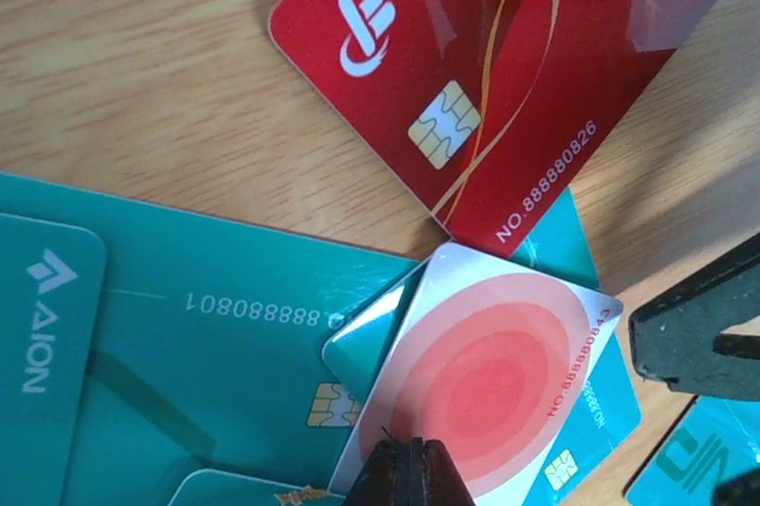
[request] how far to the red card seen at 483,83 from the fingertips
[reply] 6.8 cm.
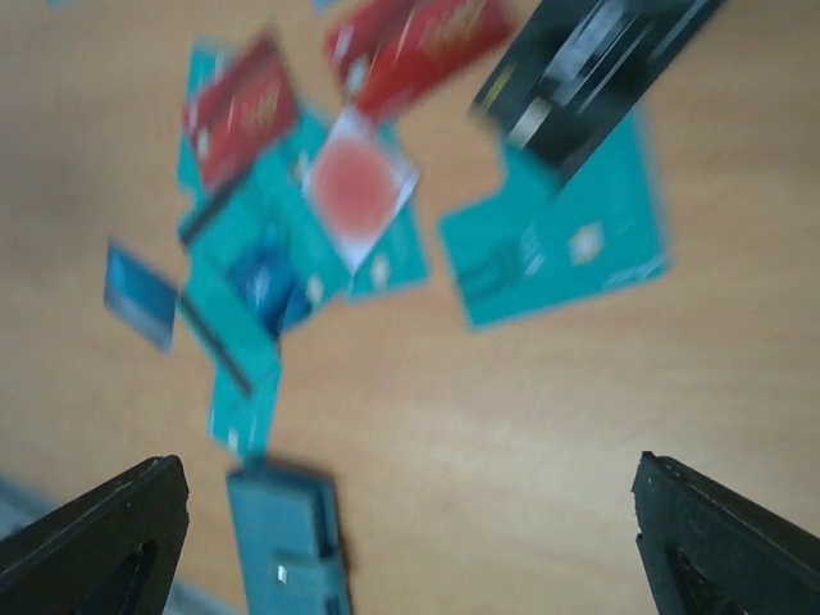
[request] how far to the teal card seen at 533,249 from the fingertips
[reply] 13.5 cm.
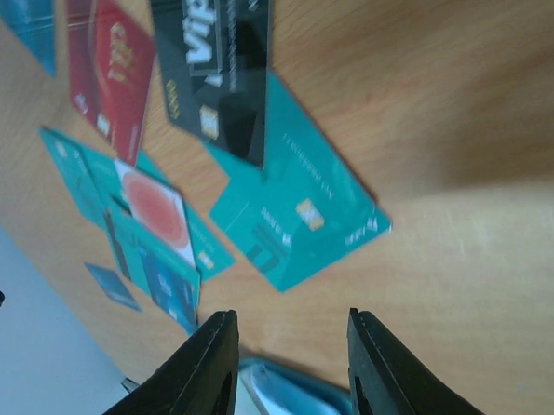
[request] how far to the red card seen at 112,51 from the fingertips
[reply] 14.1 cm.
